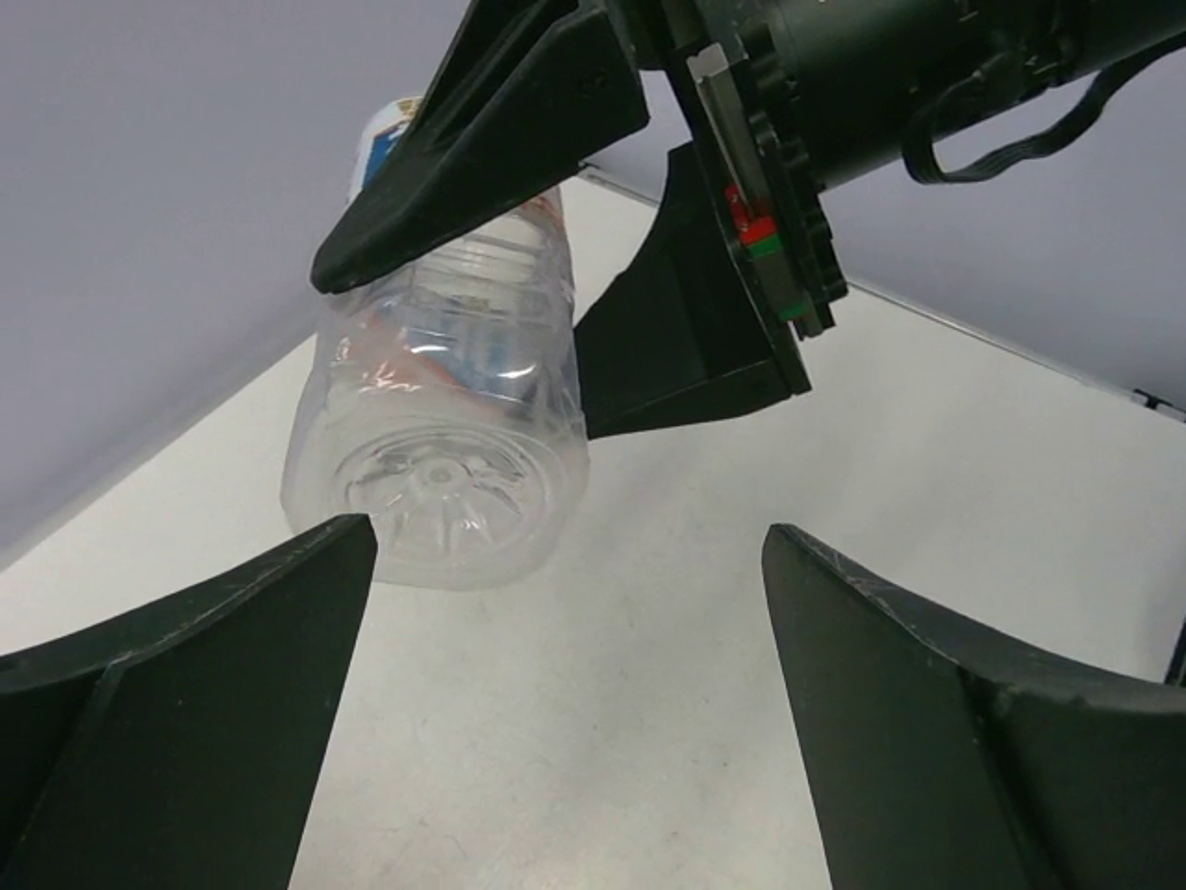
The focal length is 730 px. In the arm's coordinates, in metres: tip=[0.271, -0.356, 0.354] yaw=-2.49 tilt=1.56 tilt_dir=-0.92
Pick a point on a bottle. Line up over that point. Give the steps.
Bottle: at (447, 462)
Going straight down, the gripper lands at: (564, 537)
Error right in the image: about -0.022 m
Error up in the image: about 0.006 m
Image right, in the arm's axes = (cos(yaw), sin(yaw)) = (cos(-2.49), sin(-2.49)) = (-0.795, -0.606)
Image up, in the arm's axes = (-sin(yaw), cos(yaw)) = (0.606, -0.795)
Move = error right * image right + error up * image up = -0.022 * (-0.795, -0.606) + 0.006 * (0.606, -0.795) = (0.021, 0.009) m
Goal = tip + move = (0.271, -0.356) + (0.021, 0.009) = (0.292, -0.347) m
Length of the move = sqrt(0.021^2 + 0.009^2) = 0.023 m
Lined up already (within 0.02 m)? 0.023 >= 0.02, so no
